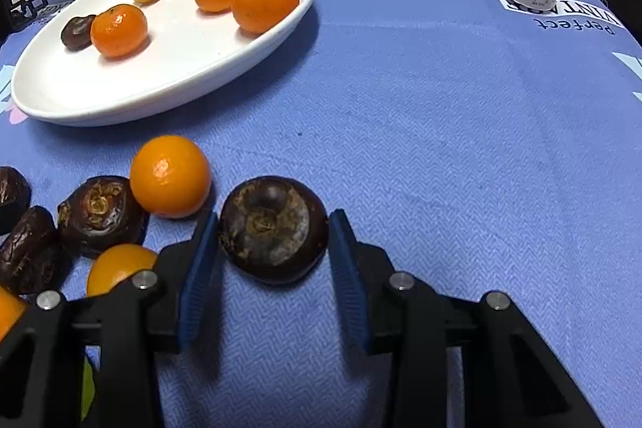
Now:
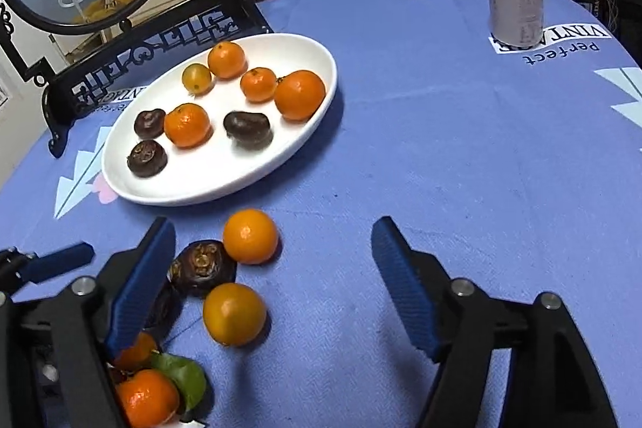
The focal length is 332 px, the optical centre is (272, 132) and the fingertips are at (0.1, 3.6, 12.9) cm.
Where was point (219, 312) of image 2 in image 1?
[105, 285]
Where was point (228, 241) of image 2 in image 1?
[136, 180]
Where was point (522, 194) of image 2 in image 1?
[548, 169]
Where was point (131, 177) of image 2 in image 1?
[40, 89]
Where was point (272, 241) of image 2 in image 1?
[200, 187]
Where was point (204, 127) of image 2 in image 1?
[139, 34]
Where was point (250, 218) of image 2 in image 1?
[170, 149]
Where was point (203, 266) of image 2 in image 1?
[99, 214]
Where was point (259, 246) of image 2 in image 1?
[179, 191]
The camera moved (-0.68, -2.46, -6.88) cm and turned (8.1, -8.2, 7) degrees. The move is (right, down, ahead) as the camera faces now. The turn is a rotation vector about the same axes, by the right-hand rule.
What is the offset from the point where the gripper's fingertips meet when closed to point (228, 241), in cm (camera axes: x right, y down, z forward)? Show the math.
In image 1: (136, 180)
Lens distortion: too large to triangulate
Depth by eye ≈ 20.2 cm
Right of the camera ≈ -2.8 cm
Down from the camera ≈ 6.9 cm
From the fingertips = (right, down, depth) - fingertips = (-2.8, 6.9, 20.2) - (0.1, 3.6, 12.9) = (-2.9, 3.3, 7.3) cm
If I closed now, would that point be between the fingertips? no
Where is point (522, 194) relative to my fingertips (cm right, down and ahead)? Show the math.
In image 1: (548, 169)
Lens distortion: too large to triangulate
Depth by eye ≈ 17.0 cm
Right of the camera ≈ 16.5 cm
Down from the camera ≈ 4.1 cm
From the fingertips = (right, down, depth) - fingertips = (16.5, 4.1, 17.0) - (0.1, 3.6, 12.9) = (16.4, 0.5, 4.1) cm
If I closed now, would that point be between the fingertips? no
